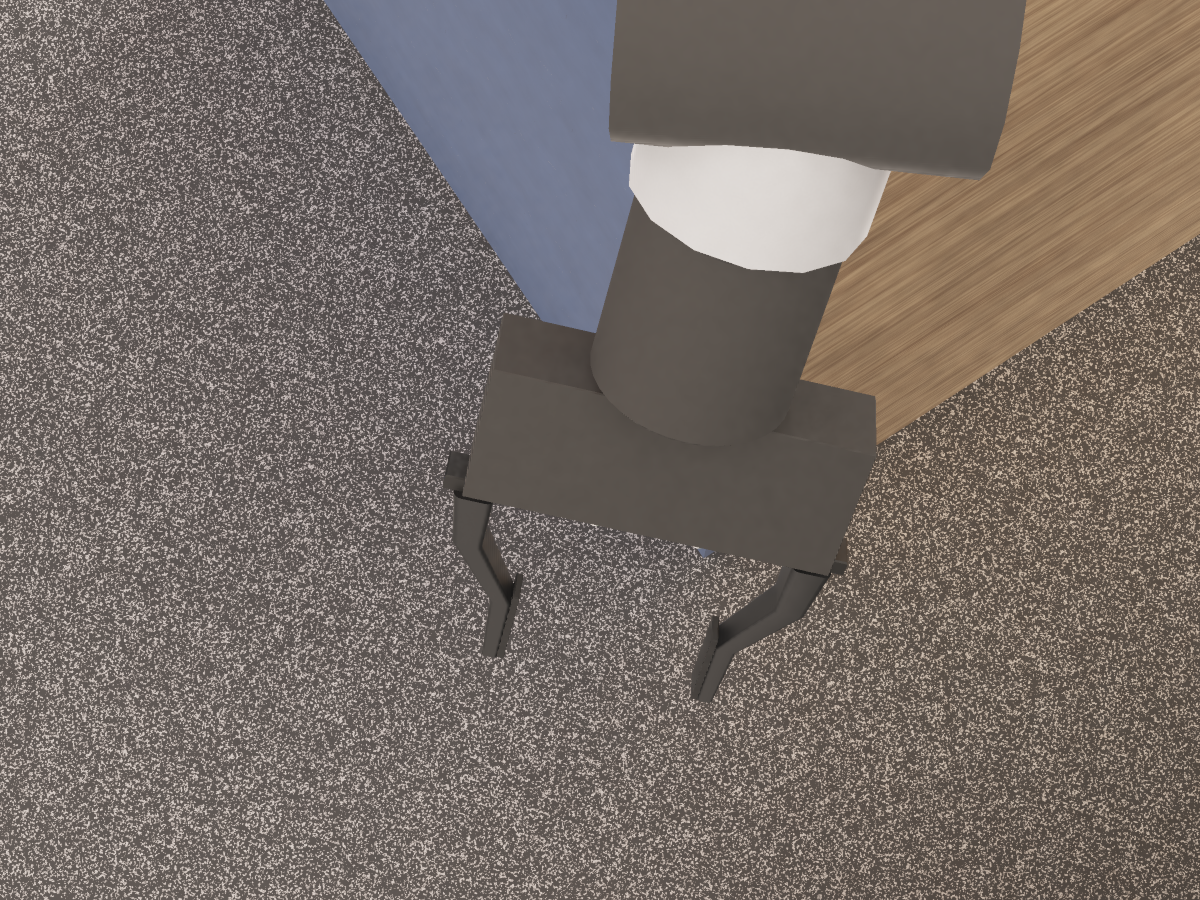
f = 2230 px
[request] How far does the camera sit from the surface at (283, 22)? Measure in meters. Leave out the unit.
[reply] 2.13
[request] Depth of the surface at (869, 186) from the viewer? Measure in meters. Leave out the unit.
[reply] 0.62
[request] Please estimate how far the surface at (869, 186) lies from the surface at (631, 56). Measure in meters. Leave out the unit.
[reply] 0.09
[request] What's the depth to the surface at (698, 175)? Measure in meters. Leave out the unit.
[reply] 0.61
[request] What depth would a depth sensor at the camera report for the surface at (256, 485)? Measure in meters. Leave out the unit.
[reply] 2.02
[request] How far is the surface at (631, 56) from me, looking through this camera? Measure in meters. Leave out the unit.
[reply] 0.57
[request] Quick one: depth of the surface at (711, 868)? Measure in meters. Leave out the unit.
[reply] 1.94
